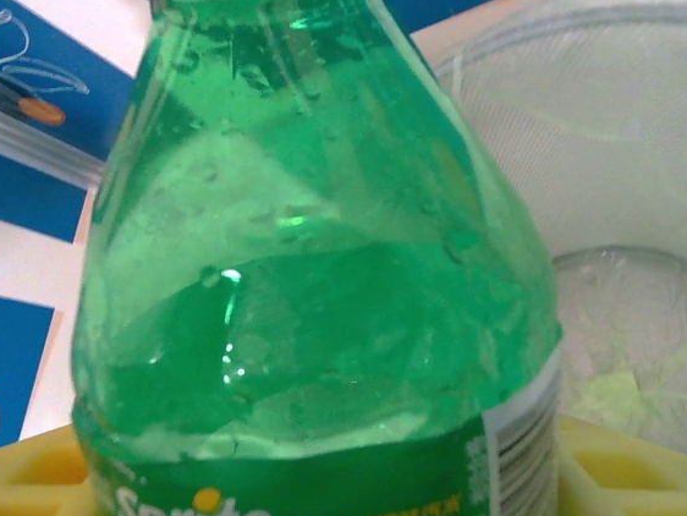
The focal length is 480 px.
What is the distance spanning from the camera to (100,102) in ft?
2.094

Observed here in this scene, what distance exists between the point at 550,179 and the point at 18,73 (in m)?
0.638

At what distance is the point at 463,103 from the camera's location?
0.261 meters

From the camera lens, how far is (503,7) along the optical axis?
44.5 centimetres

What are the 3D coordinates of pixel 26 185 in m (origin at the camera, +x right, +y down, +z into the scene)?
(-0.491, -0.113, 0.728)

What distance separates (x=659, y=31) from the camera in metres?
0.198

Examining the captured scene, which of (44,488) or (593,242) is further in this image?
(593,242)

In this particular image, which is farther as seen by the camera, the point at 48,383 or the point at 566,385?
the point at 48,383

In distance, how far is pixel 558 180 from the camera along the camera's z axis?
0.316m

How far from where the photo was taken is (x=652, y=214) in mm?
336

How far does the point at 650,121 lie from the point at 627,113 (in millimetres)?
12

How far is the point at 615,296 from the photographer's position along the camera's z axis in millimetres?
425

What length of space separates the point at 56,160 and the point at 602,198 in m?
0.774

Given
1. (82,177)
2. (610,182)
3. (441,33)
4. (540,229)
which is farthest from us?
(82,177)

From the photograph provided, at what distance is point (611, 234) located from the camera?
0.396 m

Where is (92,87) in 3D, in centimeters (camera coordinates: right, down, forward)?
(-32.5, -22.0, 60.7)

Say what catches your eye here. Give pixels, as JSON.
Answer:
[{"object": "Sprite bottle", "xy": [315, 274]}]

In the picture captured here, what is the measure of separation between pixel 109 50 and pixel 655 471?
62.7 centimetres
